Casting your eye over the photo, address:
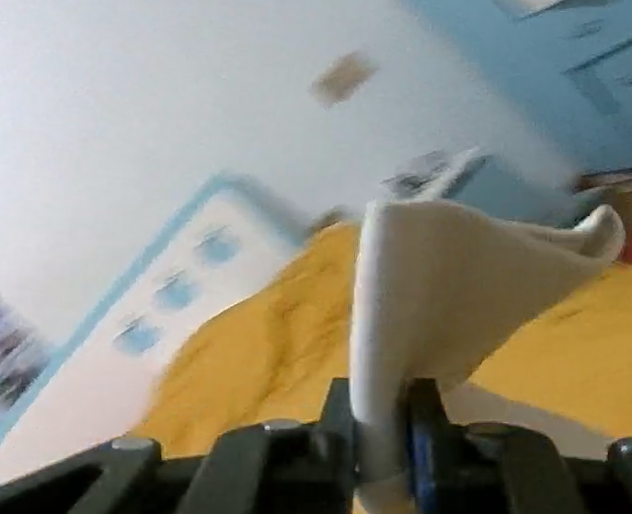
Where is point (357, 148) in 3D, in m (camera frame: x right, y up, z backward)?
(0.125, 0.333, -2.106)

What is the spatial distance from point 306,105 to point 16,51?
3.158ft

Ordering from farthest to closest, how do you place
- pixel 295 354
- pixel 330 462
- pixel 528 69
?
1. pixel 528 69
2. pixel 295 354
3. pixel 330 462

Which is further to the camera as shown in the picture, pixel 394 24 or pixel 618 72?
pixel 394 24

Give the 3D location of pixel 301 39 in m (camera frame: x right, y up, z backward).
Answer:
(-0.054, 0.682, -2.098)

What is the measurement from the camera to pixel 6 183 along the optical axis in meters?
2.007

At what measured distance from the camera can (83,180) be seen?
2.034 m

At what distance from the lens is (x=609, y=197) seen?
2082 mm

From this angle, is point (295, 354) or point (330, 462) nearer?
point (330, 462)

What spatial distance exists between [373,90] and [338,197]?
35.7cm

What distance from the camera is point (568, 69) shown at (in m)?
1.785

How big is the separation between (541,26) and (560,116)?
394 mm

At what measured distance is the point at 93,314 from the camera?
6.575 feet

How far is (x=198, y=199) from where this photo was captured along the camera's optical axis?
2.028m

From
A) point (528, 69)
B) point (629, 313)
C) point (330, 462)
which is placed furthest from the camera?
point (528, 69)

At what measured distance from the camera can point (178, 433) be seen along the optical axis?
1.457 metres

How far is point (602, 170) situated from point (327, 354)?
137.2 centimetres

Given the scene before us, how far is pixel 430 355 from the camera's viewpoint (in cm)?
12.3

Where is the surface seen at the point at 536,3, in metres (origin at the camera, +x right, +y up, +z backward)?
(0.546, 0.639, -1.592)

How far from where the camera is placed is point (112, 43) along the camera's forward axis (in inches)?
80.16

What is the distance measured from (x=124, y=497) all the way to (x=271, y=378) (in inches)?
51.54

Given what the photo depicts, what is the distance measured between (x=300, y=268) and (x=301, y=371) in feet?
1.397
